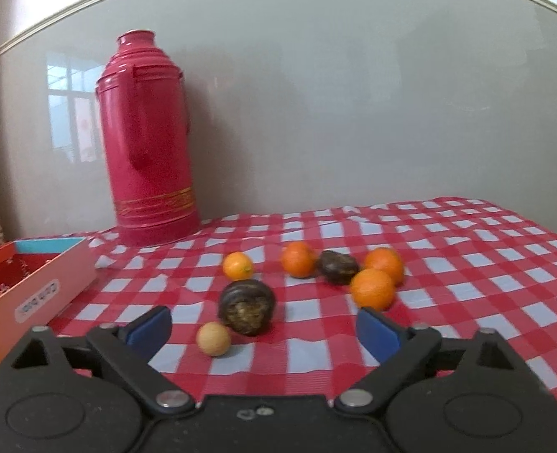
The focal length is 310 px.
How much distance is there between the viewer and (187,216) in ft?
1.654

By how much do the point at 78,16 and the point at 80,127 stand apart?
0.286m

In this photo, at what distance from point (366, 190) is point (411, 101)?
20.6cm

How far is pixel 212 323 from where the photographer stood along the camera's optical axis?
0.221m

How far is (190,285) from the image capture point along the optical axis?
0.335 m

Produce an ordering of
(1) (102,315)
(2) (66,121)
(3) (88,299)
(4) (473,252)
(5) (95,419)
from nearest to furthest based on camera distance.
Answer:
1. (5) (95,419)
2. (1) (102,315)
3. (3) (88,299)
4. (4) (473,252)
5. (2) (66,121)

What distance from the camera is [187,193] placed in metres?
0.503

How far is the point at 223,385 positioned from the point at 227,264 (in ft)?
0.512

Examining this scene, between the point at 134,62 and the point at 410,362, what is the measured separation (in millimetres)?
501

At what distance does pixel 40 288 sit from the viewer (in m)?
0.249

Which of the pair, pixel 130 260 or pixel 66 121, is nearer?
pixel 130 260

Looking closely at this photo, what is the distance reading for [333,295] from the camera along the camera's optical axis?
292 millimetres

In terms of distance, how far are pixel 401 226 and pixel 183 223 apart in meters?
0.346

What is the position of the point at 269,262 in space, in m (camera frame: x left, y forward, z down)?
(0.011, 0.380, 0.043)

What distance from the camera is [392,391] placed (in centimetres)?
5.8

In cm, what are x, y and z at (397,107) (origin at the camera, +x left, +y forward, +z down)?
(-23.4, 54.9, -23.4)

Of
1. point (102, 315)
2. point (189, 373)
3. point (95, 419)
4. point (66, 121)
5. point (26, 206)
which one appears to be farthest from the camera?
point (26, 206)

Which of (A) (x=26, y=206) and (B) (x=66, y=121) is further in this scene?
(A) (x=26, y=206)

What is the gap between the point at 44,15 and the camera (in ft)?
1.575

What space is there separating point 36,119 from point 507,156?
3.670ft

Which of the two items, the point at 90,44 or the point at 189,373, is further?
the point at 90,44

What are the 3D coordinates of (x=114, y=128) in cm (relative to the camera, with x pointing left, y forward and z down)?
(25.2, 41.8, -15.4)

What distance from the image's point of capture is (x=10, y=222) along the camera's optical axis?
62.6 cm
